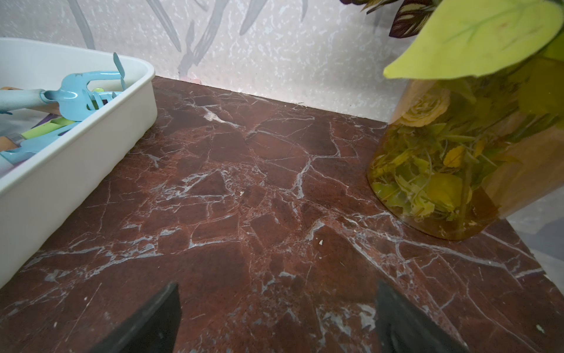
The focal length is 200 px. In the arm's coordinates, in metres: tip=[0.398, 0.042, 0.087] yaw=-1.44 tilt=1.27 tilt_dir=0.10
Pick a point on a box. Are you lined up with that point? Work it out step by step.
Box: pixel (76, 171)
Spot straight below the gripper: (265, 331)
Gap right in the image: about -0.177 m
Gap up in the image: about 0.095 m
Image right, in the arm's axes = (cos(yaw), sin(yaw)) = (cos(-1.44), sin(-1.44)) = (0.130, -0.991)
Image up, in the arm's axes = (-sin(yaw), cos(yaw)) = (0.991, 0.130)
Move = gap right * image right + gap up * image up = -0.177 * (0.130, -0.991) + 0.095 * (0.991, 0.130) = (0.071, 0.188) m
Goal = tip + move = (0.398, 0.042) + (0.071, 0.188) = (0.469, 0.230) m
Distance to move = sqrt(0.071^2 + 0.188^2) = 0.201 m
Lined up (within 0.02 m)? 0.201 >= 0.02, so no
